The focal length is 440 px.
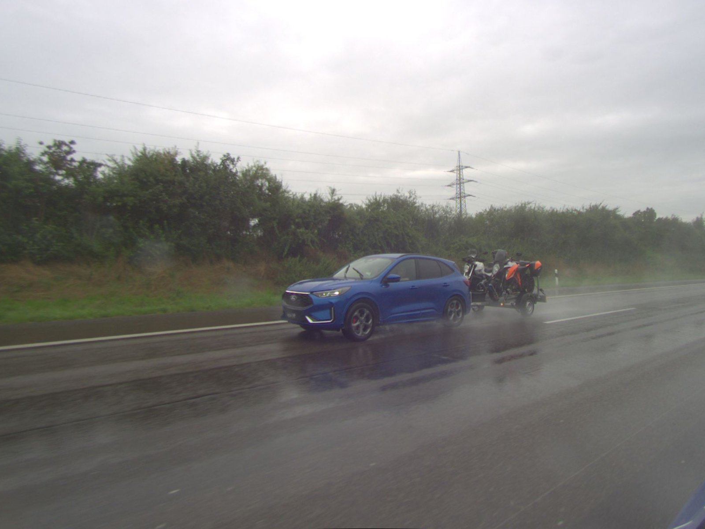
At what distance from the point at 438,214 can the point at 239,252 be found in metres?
16.1

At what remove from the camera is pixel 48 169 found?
636 inches

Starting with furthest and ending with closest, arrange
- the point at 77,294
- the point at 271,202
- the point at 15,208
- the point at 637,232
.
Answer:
the point at 637,232 > the point at 271,202 > the point at 15,208 > the point at 77,294

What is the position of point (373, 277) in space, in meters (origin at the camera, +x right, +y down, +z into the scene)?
(0.43, 0.25, 8.64)

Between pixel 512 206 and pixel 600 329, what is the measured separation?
27.9 metres

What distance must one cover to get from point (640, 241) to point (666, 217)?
8.70 meters

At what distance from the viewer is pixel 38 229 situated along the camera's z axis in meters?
15.3

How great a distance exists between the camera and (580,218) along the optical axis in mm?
40014

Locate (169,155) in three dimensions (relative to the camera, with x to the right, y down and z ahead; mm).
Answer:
(-7437, -4266, 18164)

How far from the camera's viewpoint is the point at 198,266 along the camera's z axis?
1787cm

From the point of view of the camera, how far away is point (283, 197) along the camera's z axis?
21593mm

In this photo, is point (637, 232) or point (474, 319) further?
point (637, 232)

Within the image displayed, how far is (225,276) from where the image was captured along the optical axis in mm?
17624

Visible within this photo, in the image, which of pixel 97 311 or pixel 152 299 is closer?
pixel 97 311

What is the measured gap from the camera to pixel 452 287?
9.61 meters

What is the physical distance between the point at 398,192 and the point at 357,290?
19576mm

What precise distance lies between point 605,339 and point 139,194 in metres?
16.1

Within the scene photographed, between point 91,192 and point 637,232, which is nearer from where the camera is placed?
point 91,192

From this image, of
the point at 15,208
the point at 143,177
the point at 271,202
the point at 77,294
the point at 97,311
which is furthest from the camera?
the point at 271,202

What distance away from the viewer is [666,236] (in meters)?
54.0

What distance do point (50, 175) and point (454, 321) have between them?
1487cm

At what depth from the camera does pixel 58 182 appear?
17.0 meters

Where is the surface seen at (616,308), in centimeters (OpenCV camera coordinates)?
(811, 131, 1308)
